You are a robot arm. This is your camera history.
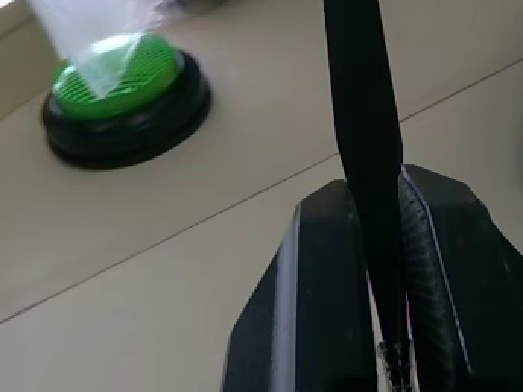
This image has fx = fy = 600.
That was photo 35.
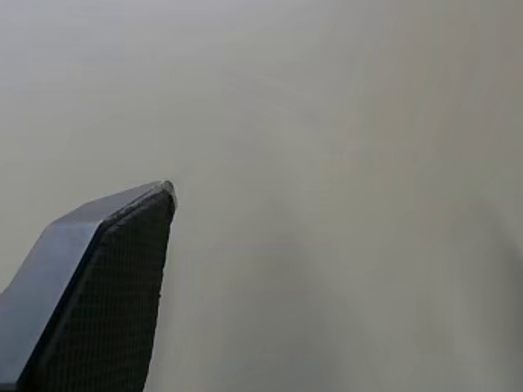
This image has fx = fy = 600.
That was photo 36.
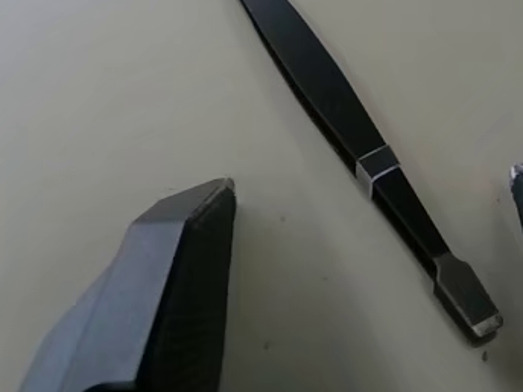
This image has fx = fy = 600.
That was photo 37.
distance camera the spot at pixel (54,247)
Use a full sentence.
The depth at the spot at pixel (54,247) is 10.3 centimeters.
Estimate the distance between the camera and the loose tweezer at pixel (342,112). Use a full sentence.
The picture puts the loose tweezer at pixel (342,112) at a depth of 11.1 centimeters.
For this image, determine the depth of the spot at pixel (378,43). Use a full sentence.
The picture puts the spot at pixel (378,43) at a depth of 12.4 centimeters.
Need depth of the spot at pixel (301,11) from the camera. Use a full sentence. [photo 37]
The distance between the camera and the spot at pixel (301,11) comes out to 12.9 centimeters.
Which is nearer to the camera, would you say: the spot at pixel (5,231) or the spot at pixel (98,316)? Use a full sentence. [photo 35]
Of the spot at pixel (5,231) and the spot at pixel (98,316), the lower depth value goes to the spot at pixel (98,316).
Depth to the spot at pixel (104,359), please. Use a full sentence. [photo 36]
The camera is separated from the spot at pixel (104,359) by 7.5 centimeters.
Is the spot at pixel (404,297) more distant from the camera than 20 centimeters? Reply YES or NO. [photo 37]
NO.
